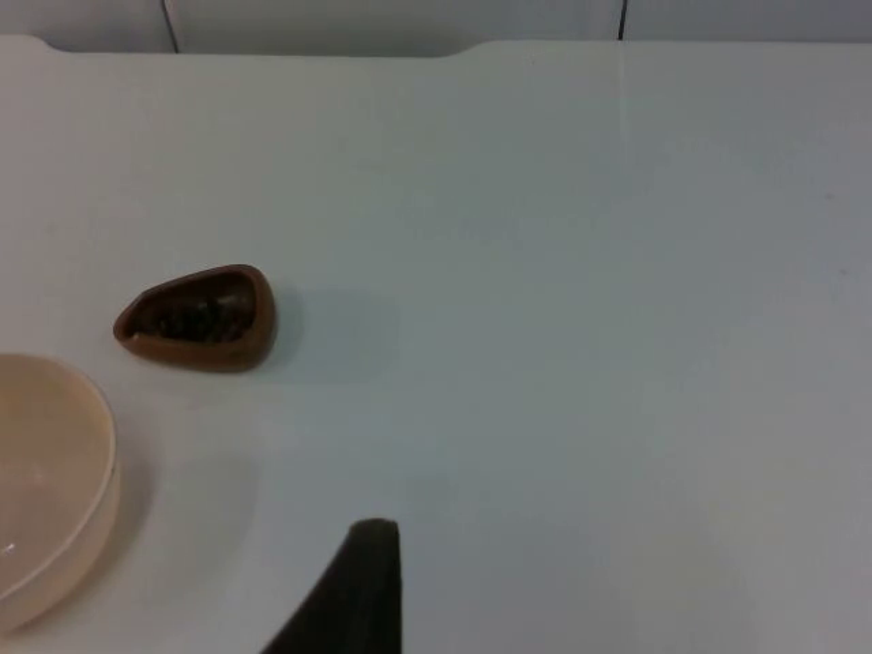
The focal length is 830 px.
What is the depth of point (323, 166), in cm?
62.4
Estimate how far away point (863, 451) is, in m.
0.445
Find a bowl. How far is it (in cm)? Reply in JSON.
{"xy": [48, 477], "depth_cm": 45.3}
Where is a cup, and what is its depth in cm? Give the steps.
Location: (206, 353)
Endpoints: (116, 318), (277, 318)
Size in pixels = 277 − 116 = 161 px
Physical size ≈ 9.5 cm
Distance = focal length × physical size / size in pixels = 830 × 9.5 / 161 = 49.0 cm
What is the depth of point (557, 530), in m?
0.422
